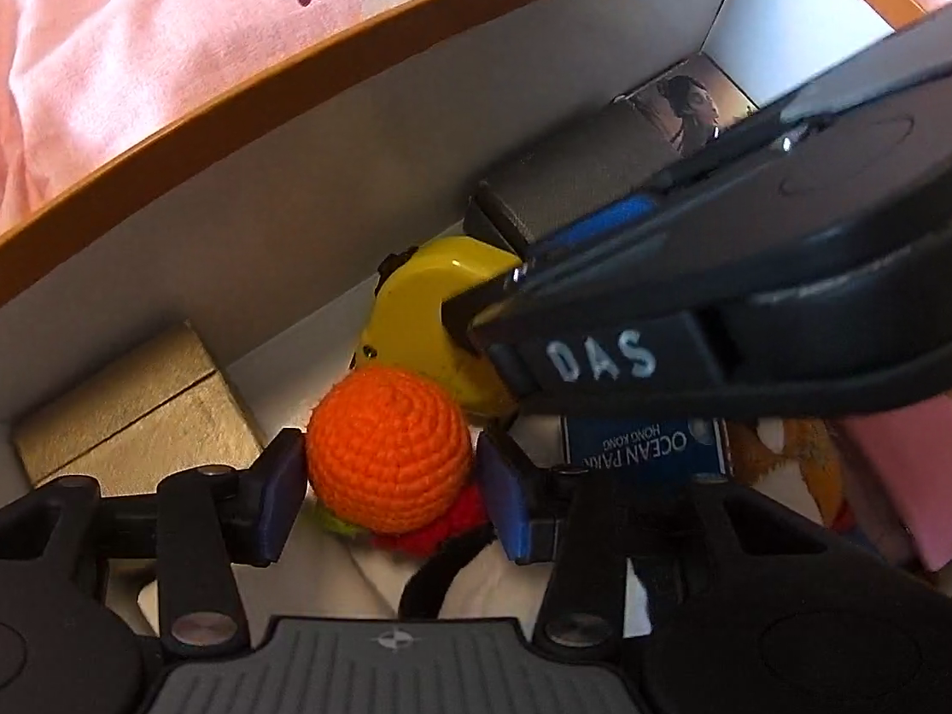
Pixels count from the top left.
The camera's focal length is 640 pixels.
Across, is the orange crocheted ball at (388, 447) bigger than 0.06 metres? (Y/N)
N
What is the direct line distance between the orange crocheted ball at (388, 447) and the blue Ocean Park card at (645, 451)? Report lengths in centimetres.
Roughly 6.6 centimetres.
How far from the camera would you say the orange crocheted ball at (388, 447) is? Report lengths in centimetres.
Close to 13.2 centimetres.
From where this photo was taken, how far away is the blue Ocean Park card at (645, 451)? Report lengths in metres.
Estimated at 0.148 metres.
